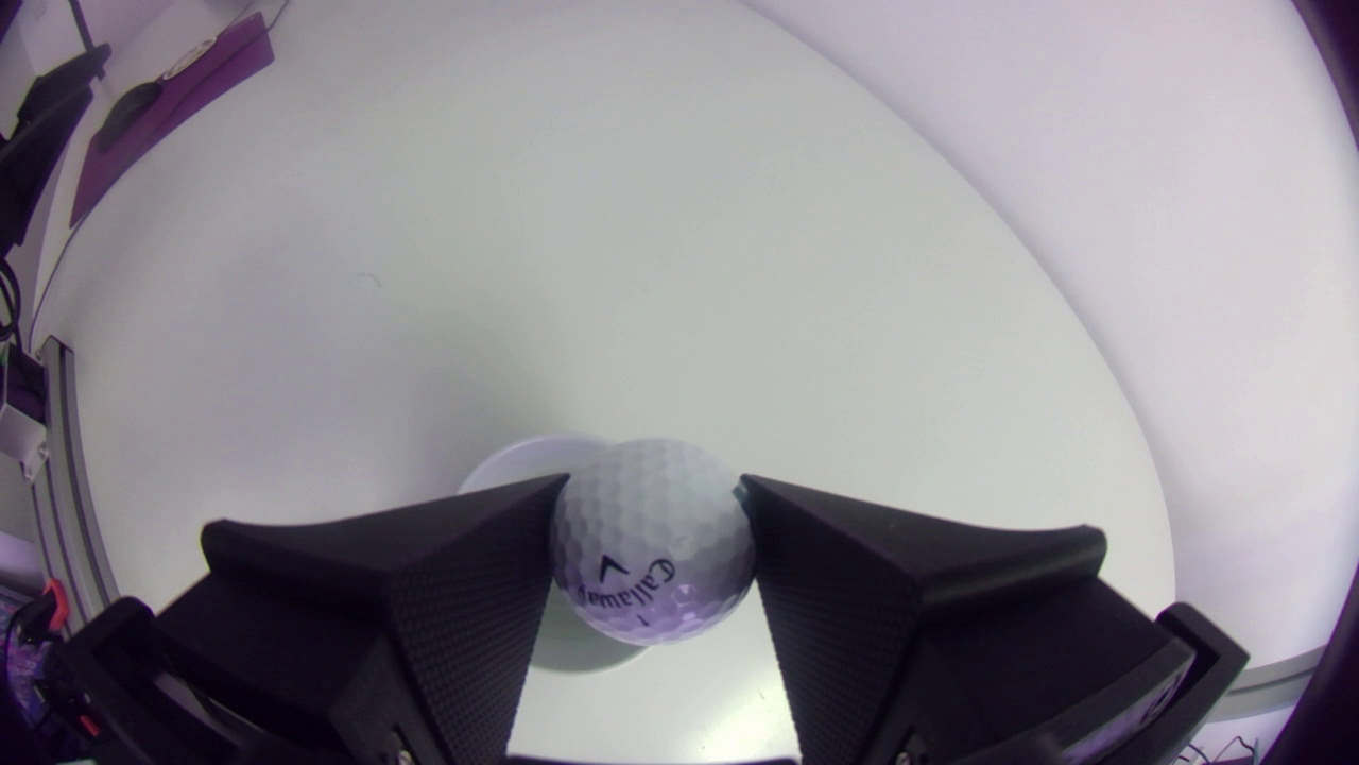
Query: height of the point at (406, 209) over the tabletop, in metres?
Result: 0.000
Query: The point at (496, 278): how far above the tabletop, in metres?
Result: 0.000
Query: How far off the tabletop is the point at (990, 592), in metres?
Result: 0.213
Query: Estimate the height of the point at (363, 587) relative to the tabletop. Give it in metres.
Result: 0.198
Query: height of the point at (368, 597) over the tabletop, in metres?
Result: 0.198
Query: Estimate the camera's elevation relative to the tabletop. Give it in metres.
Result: 0.259
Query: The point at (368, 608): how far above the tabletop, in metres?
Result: 0.197
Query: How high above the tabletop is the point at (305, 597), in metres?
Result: 0.195
